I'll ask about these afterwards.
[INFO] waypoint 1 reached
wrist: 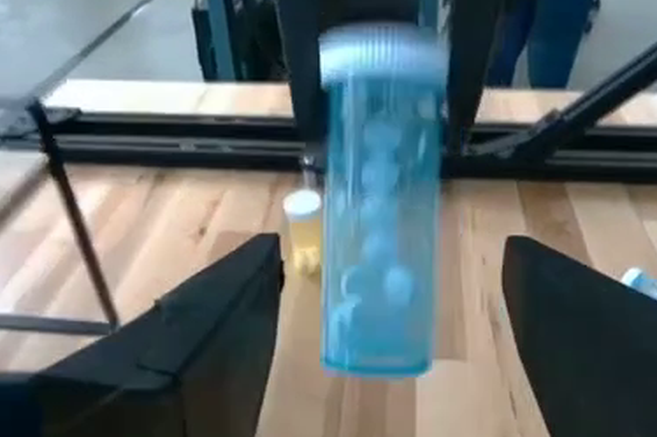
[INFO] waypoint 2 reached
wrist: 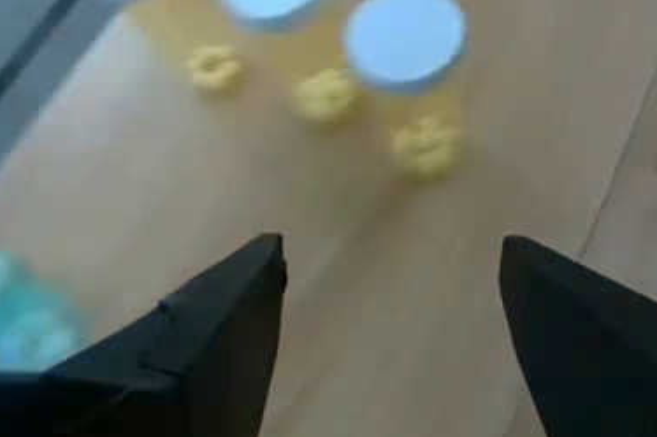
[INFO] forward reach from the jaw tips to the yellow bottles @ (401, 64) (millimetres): 25
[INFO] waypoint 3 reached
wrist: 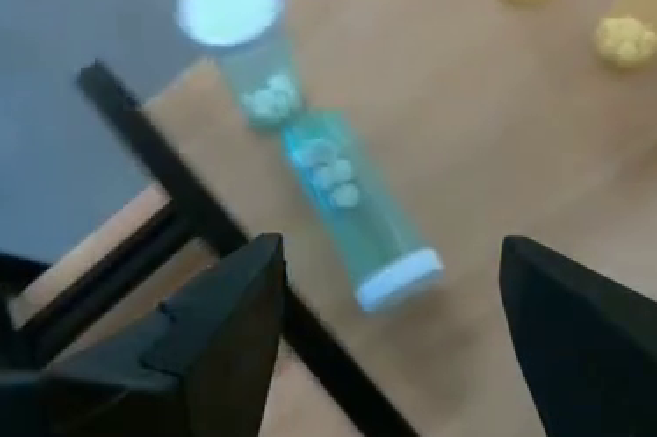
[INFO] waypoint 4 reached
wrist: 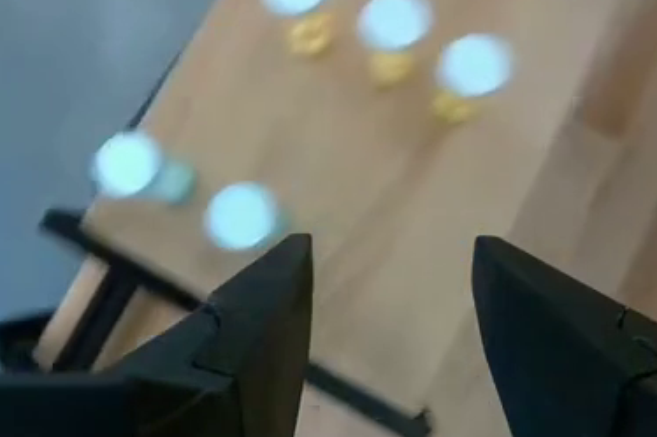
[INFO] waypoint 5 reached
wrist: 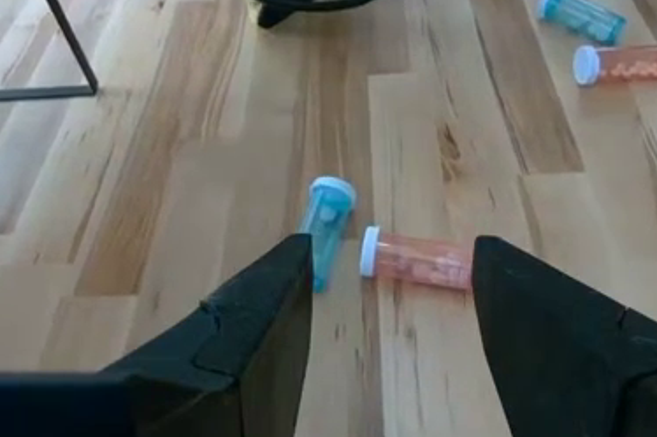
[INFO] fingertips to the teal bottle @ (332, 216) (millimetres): 217
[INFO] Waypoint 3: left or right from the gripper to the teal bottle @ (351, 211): left
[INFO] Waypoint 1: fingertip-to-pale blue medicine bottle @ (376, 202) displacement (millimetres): left: 5, up: 7, forward: 12
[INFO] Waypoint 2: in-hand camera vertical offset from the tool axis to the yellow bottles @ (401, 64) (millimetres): up: 34
